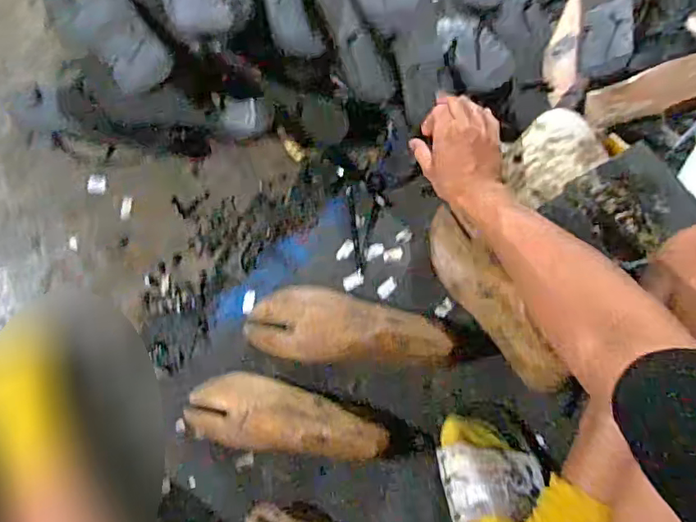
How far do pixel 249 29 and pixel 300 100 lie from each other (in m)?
0.11

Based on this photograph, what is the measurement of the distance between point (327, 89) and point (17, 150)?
1.425ft

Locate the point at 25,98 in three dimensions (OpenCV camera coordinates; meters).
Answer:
(-0.440, -0.223, 0.754)

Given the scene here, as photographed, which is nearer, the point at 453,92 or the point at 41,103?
the point at 453,92

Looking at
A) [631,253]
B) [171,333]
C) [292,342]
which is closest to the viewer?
[631,253]

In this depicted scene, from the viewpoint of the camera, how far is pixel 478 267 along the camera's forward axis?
2.154ft

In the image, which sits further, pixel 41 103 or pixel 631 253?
pixel 41 103

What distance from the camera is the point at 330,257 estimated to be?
0.71 meters

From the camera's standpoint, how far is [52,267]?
0.75 meters

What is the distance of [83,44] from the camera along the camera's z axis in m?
0.73

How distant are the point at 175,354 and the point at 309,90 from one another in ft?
1.23

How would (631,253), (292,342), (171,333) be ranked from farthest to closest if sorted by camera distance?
(171,333), (292,342), (631,253)

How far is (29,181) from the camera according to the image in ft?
2.49

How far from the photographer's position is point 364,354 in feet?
2.06

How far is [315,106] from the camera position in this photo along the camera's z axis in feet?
2.35

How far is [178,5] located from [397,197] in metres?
0.35

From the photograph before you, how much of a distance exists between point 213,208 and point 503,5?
47.2 centimetres

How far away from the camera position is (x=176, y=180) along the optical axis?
749 mm

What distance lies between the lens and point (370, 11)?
2.220 ft

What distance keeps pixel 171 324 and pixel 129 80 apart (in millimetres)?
328

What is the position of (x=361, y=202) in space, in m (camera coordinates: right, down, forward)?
(0.017, -0.075, 0.707)

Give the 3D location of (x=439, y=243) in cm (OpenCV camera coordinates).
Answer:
(11.2, -2.3, 69.1)

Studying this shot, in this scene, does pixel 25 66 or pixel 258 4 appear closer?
pixel 258 4
